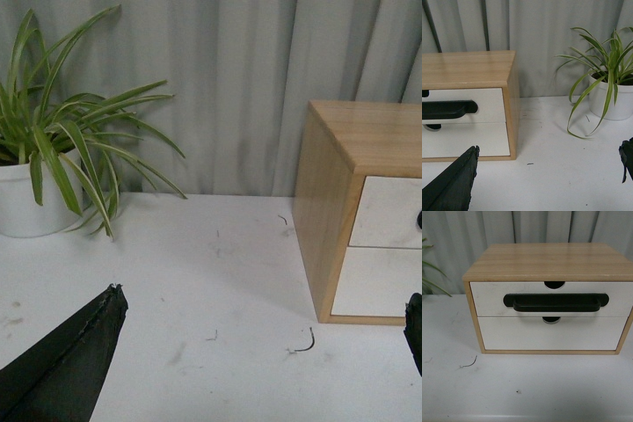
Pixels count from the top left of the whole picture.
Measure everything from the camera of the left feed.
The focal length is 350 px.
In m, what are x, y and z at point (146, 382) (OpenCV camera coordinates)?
(-0.066, 0.174, 0.356)

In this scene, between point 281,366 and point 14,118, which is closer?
point 281,366

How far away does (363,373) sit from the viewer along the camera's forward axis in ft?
1.183

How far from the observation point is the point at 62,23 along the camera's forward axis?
545 millimetres

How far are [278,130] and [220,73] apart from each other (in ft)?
0.469

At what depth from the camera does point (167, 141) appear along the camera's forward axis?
638mm

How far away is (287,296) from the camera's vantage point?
0.461m

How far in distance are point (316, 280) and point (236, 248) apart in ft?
0.510

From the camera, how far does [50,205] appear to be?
1.799 ft

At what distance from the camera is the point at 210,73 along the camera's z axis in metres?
0.577

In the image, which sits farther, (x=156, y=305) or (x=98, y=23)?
(x=98, y=23)

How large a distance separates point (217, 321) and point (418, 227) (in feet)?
0.815

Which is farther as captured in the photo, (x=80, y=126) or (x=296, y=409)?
(x=80, y=126)

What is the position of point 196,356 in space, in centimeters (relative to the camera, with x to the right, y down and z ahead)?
(-1.6, 16.0, 38.3)

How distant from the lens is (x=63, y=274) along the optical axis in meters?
0.500

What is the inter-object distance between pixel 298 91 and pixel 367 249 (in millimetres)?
319

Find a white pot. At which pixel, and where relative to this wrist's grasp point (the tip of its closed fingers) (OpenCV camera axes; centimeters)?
(22, 198), offset (-28.9, -4.1, 42.3)

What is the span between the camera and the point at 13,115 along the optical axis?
0.511 metres
